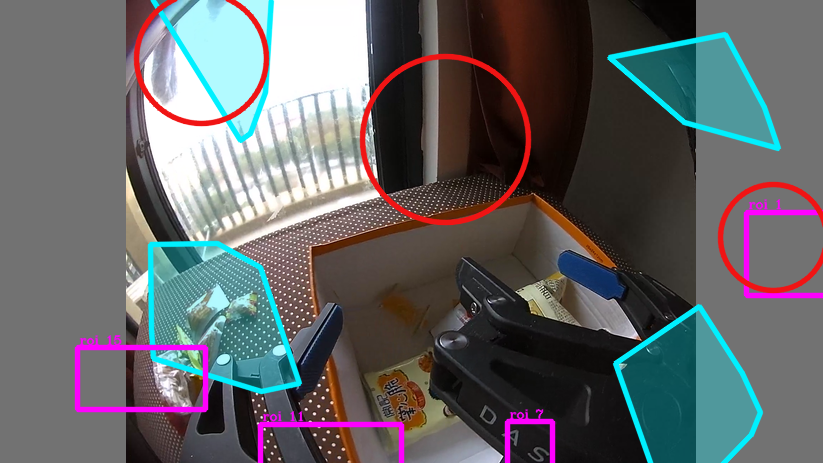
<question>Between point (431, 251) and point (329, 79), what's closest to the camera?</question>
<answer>Point (431, 251)</answer>
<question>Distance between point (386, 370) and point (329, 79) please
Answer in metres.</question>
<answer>Approximately 0.607 m</answer>
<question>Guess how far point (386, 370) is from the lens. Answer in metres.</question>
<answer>Approximately 0.207 m</answer>
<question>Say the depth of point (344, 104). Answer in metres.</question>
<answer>Approximately 0.461 m</answer>
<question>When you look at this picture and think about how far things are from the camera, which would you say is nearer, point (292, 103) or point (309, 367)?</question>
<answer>Point (309, 367)</answer>
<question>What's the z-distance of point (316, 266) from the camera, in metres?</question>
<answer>Approximately 0.208 m</answer>
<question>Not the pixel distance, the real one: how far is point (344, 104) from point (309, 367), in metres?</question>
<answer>Approximately 0.593 m</answer>
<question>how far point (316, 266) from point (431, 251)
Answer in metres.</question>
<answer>Approximately 0.129 m</answer>
